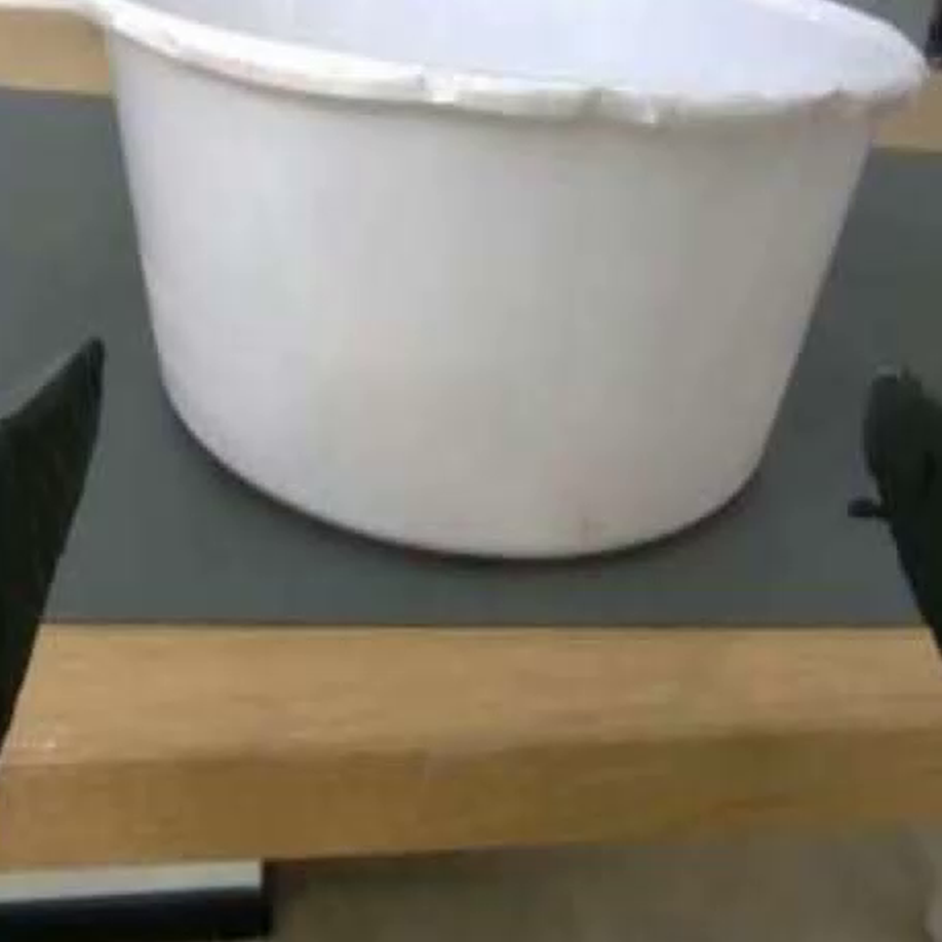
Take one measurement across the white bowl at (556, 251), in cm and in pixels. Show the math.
Actual size ≈ 17.3 cm
Edges: (135, 208), (821, 278)
Size in pixels = √((821 - 135)² + (278 - 208)²) = 690 px
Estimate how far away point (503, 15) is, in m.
0.385
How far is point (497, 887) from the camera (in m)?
1.207
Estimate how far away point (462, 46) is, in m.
0.390
